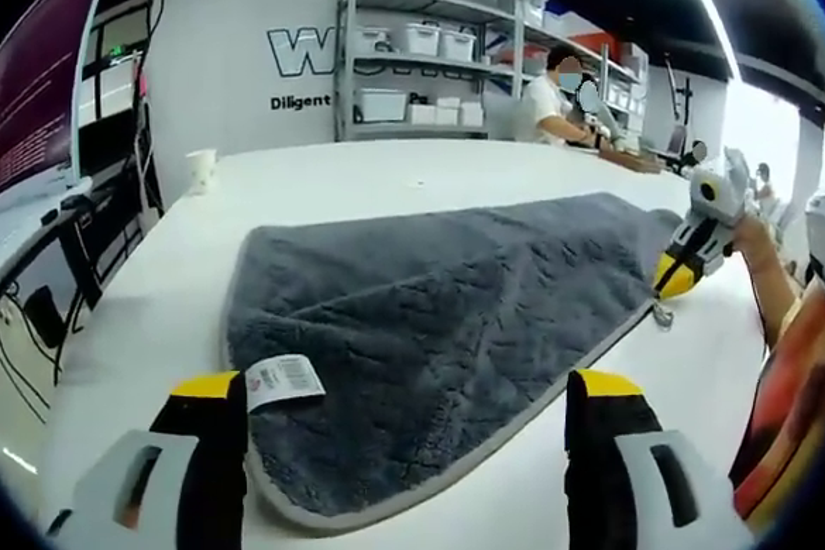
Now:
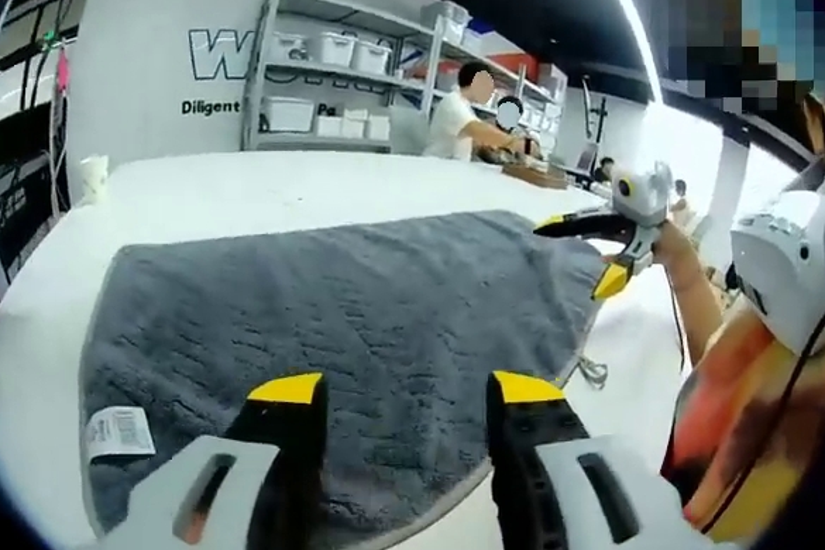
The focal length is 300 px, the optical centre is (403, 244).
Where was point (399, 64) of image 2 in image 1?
[485, 50]
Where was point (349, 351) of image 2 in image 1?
[499, 317]
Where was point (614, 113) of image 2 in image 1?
[699, 93]
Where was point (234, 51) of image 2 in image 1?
[318, 47]
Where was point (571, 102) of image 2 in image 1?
[656, 81]
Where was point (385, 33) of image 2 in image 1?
[466, 20]
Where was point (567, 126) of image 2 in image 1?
[653, 106]
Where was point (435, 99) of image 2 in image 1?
[524, 83]
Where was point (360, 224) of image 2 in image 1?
[485, 208]
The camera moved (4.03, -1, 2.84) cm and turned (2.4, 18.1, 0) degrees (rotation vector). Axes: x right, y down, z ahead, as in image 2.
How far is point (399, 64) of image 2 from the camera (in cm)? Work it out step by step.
In image 1: (485, 50)
Lens distortion: too large to triangulate
Depth by eye ≈ 288.4 cm
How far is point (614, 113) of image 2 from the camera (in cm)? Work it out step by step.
In image 1: (699, 93)
Lens distortion: too large to triangulate
Depth by eye ≈ 433.7 cm
